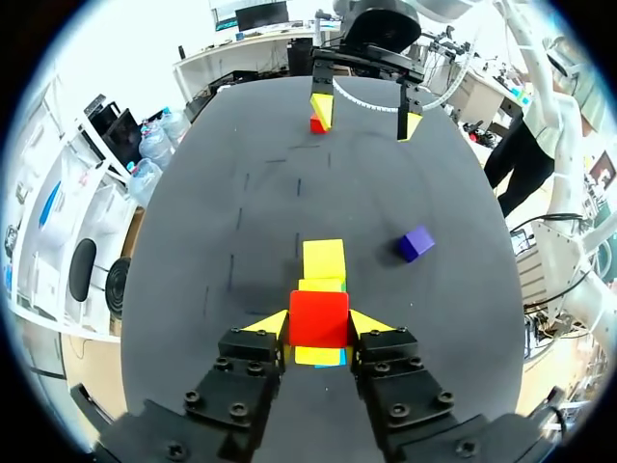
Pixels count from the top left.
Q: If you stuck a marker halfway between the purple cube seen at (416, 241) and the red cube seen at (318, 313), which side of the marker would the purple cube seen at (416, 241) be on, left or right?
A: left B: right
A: B: right
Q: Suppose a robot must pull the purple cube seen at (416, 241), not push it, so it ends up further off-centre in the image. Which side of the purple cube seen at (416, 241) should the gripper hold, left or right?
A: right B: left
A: A: right
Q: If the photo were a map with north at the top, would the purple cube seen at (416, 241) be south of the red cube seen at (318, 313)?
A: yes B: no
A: B: no
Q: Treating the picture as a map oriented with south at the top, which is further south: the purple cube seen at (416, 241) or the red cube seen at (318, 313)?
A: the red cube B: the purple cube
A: B: the purple cube
